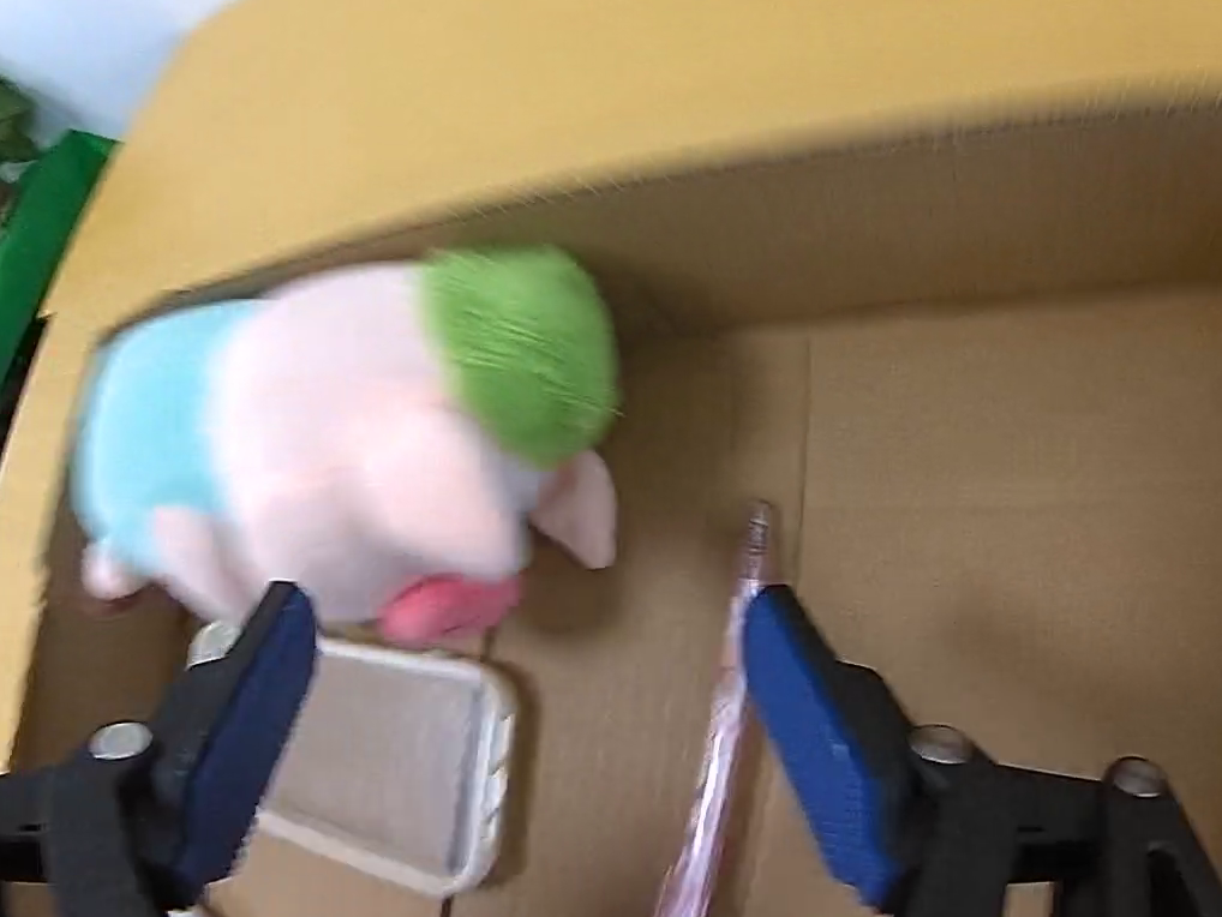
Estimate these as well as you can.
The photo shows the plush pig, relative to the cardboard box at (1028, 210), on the left.
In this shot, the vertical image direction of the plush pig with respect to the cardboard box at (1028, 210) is down.
